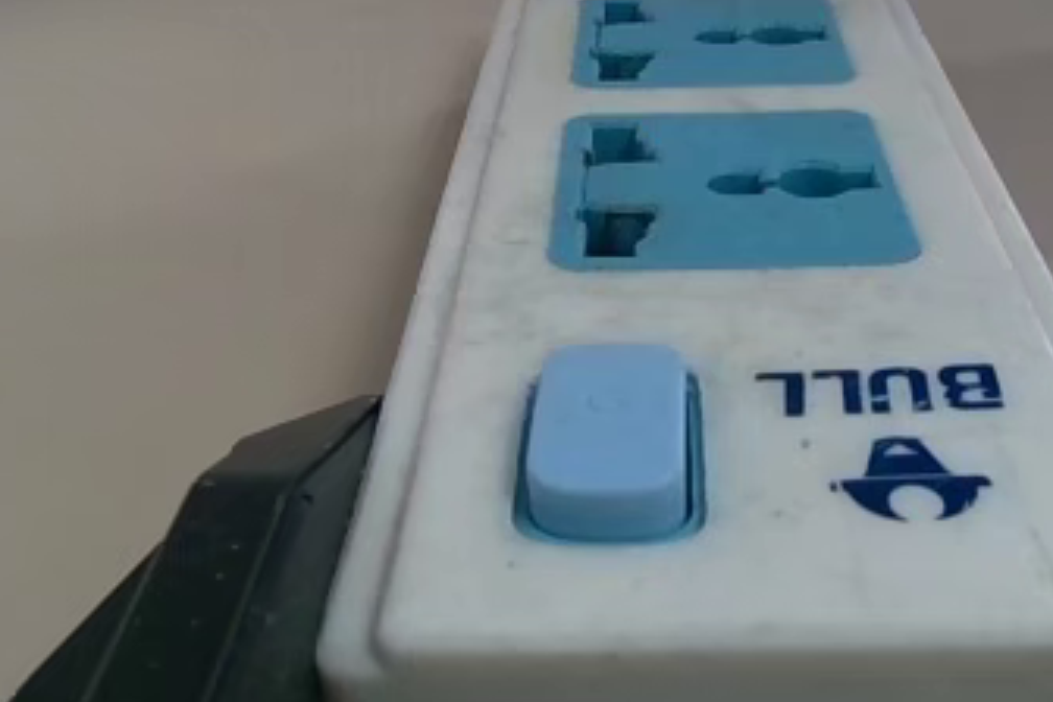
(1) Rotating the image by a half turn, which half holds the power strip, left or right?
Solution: left
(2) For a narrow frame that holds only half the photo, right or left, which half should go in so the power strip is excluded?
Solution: left
